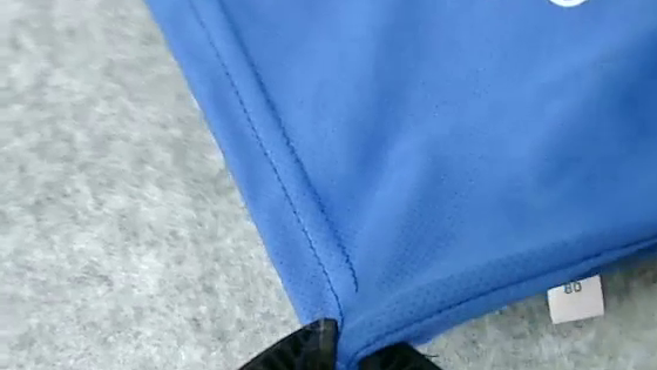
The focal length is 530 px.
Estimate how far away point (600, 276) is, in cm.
13.9
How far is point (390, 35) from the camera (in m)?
0.130
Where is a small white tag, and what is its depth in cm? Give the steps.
Pixel: (575, 300)
Endpoints: (549, 306), (604, 294)
Size in the image = sqrt((604 - 549)^2 + (306 - 294)^2) = 56 px
Physical size ≈ 1.4 cm
Distance from the camera = focal length * physical size / size in the image = 530 * 1.4 / 56 = 13.2 cm
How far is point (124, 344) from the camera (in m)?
0.168
